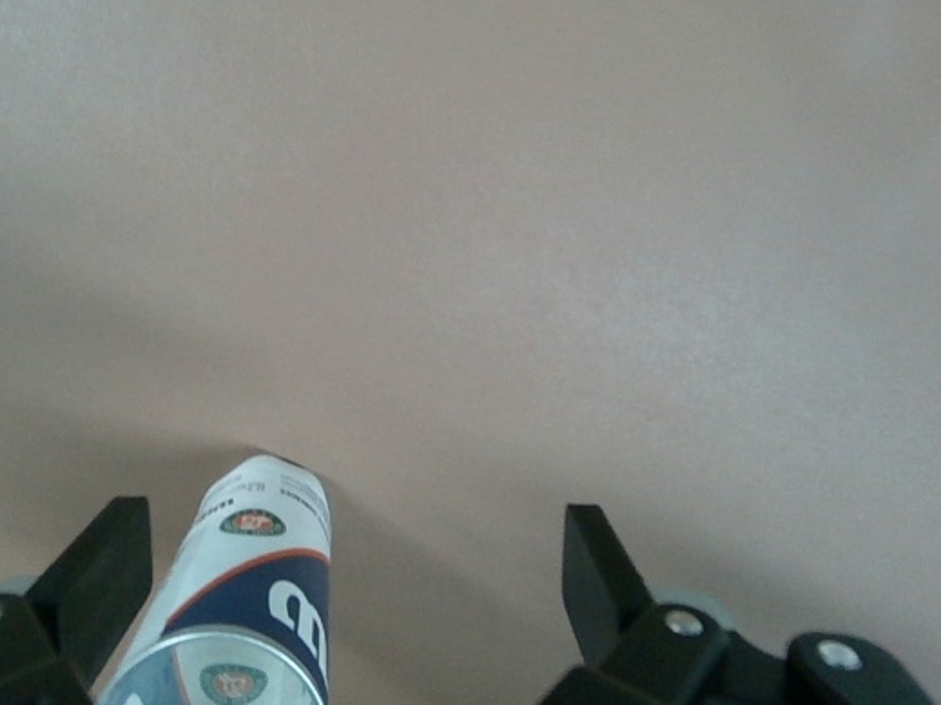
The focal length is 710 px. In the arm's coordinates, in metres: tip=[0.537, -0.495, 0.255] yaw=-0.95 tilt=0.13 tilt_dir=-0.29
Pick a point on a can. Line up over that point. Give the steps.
Can: pixel (234, 627)
Spot straight below the gripper: (342, 379)
Error right in the image ≈ -0.039 m
Error up in the image ≈ -0.049 m
Image right, in the arm's axes = (cos(yaw), sin(yaw)) = (cos(-0.95), sin(-0.95)) = (0.582, -0.813)
Image up, in the arm's axes = (-sin(yaw), cos(yaw)) = (0.813, 0.582)
Move = error right · image right + error up · image up = -0.039 · (0.582, -0.813) + (-0.049) · (0.813, 0.582) = (-0.063, 0.003) m
New position = tip + move = (0.537, -0.495) + (-0.063, 0.003) = (0.474, -0.492) m
Length of the move = √((-0.063)² + 0.003²) = 0.063 m
Lined up before moving (within 0.02 m)? 0.063 ≥ 0.02, so no
